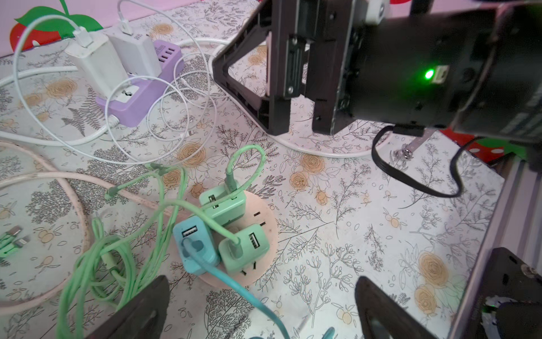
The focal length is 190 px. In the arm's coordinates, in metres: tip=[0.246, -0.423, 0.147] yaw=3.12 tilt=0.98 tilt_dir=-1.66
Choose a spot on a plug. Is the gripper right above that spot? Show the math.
Plug: at (190, 228)
Where the gripper would land: (248, 289)
Error right in the image: about -0.054 m
Error up in the image: about 0.043 m
Image right, in the arm's axes = (cos(yaw), sin(yaw)) = (cos(3.12), sin(3.12)) = (-1.000, 0.022)
Image up, in the arm's axes = (-sin(yaw), cos(yaw)) = (-0.022, -1.000)
Move = error right * image right + error up * image up = -0.054 * (-1.000, 0.022) + 0.043 * (-0.022, -1.000) = (0.053, -0.044) m
Goal = tip + move = (0.246, -0.423) + (0.053, -0.044) = (0.299, -0.467) m
Length of the move = sqrt(0.053^2 + (-0.044)^2) = 0.069 m
Lined up (within 0.02 m)? 0.069 >= 0.02, so no
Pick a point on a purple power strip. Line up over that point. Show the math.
Purple power strip: at (130, 112)
Where the gripper would land: (248, 289)
Error right in the image: about -0.174 m
Error up in the image: about 0.206 m
Image right, in the arm's axes = (cos(yaw), sin(yaw)) = (cos(3.12), sin(3.12)) = (-1.000, 0.022)
Image up, in the arm's axes = (-sin(yaw), cos(yaw)) = (-0.022, -1.000)
Move = error right * image right + error up * image up = -0.174 * (-1.000, 0.022) + 0.206 * (-0.022, -1.000) = (0.169, -0.210) m
Goal = tip + move = (0.246, -0.423) + (0.169, -0.210) = (0.415, -0.633) m
Length of the move = sqrt(0.169^2 + (-0.210)^2) = 0.270 m
Lined up before moving (within 0.02 m)? 0.270 >= 0.02, so no
